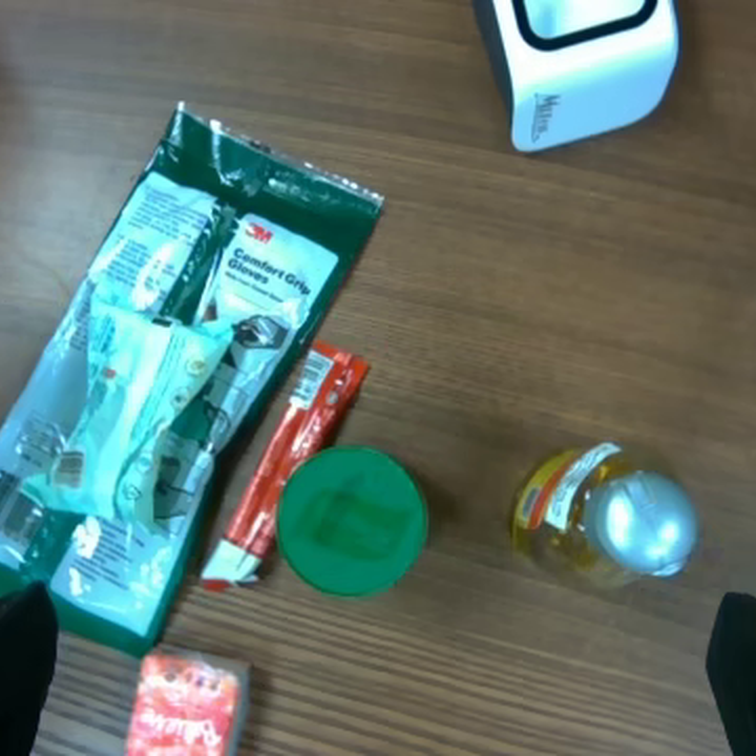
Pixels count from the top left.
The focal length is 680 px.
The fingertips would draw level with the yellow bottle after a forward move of 10.4 cm.
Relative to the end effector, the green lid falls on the left.
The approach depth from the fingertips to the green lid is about 17.7 cm.
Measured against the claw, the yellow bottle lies right.
